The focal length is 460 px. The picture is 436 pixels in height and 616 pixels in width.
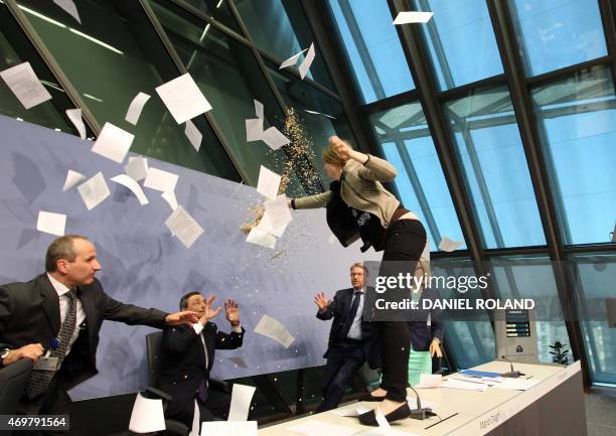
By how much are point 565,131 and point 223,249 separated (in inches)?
152

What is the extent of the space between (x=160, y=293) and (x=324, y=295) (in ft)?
5.18

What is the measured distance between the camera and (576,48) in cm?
455

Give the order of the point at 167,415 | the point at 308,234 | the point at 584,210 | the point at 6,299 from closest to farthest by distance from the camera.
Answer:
the point at 6,299 → the point at 167,415 → the point at 308,234 → the point at 584,210

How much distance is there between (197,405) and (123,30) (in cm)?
258

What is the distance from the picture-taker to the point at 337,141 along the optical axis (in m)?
1.63

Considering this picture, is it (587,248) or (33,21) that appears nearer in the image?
(33,21)

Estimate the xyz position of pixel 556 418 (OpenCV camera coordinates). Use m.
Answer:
(1.26, 1.02, 2.32)

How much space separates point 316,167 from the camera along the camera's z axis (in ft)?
14.6

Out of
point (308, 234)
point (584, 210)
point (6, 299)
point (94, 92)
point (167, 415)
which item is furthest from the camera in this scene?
point (584, 210)

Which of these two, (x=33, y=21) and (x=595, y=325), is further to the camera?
(x=595, y=325)

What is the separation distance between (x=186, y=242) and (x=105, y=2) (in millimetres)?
1843

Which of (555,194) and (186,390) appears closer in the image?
(186,390)

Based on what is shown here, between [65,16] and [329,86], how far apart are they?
3.05 meters

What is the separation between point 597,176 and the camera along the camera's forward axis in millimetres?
4820

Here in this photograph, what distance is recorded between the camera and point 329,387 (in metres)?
3.17

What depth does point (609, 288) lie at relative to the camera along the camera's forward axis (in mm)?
5000

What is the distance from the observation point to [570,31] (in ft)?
14.8

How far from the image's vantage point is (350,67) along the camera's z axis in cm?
548

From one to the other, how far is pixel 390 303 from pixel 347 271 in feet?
9.16

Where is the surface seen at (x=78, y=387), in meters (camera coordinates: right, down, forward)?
(-1.10, 0.81, 2.18)

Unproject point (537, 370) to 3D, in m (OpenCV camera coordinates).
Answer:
(1.38, 0.91, 2.73)

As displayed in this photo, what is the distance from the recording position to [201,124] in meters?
3.49
